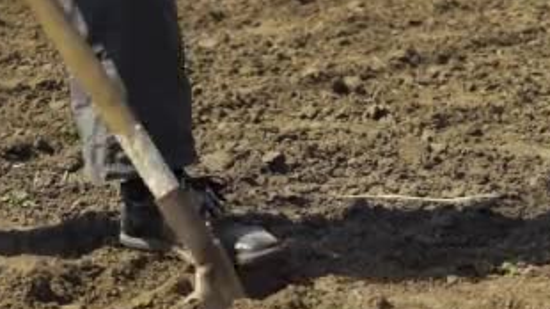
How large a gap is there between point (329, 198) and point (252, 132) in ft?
1.92

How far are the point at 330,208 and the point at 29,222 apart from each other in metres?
0.72

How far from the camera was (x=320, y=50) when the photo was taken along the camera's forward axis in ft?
18.7

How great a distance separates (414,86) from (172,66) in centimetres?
166

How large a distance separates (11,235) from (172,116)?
58cm

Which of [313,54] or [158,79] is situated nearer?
[158,79]

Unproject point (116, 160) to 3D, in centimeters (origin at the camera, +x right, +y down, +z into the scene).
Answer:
(-34, 1, 381)

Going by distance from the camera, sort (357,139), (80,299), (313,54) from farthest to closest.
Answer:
(313,54) > (357,139) > (80,299)

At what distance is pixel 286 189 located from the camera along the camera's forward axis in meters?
4.42

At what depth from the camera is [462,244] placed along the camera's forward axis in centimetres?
402

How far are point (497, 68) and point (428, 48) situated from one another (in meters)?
0.31

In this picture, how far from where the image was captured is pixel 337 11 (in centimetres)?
619

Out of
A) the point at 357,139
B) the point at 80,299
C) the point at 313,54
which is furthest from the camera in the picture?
the point at 313,54

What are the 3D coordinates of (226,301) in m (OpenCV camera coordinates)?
(-0.10, 0.29, 3.52)

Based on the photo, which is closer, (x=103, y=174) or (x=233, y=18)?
(x=103, y=174)

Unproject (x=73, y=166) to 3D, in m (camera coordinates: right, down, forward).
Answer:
(-0.52, 0.03, 4.60)

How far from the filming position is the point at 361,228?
4110 mm

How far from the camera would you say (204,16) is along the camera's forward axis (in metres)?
6.16

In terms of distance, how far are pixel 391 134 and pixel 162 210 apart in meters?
1.41

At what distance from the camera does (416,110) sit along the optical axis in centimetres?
505

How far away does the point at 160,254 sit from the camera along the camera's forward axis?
3.88 m

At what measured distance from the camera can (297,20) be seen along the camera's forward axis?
6.12 m

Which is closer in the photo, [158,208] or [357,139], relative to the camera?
[158,208]
